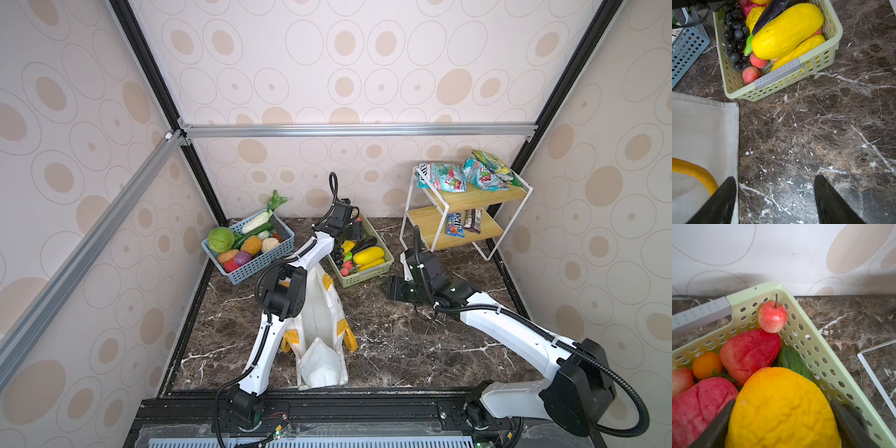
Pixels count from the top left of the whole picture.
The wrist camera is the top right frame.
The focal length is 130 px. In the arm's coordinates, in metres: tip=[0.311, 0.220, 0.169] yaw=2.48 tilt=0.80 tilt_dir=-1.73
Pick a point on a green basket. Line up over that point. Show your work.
Green basket: pixel (790, 81)
Where the gripper would land: (811, 156)
Offset right in the image ≈ -0.030 m
Offset up in the image ≈ 0.138 m
Image right, in the arm's axes = (cos(yaw), sin(yaw)) = (cos(2.48), sin(2.48)) = (-0.789, 0.614)
Image up, in the arm's axes = (-sin(yaw), cos(yaw)) = (-0.614, -0.789)
Move = offset right * image right + offset up * image up = -0.030 * (-0.789, 0.614) + 0.138 * (-0.614, -0.789) = (-0.061, -0.127) m
New position = tip + move = (0.311, 0.220) + (-0.061, -0.127) = (0.250, 0.093) m
Distance to move = sqrt((-0.061)^2 + (-0.127)^2) = 0.141 m
Lined up before the move (within 0.02 m)? 0.141 >= 0.02, so no
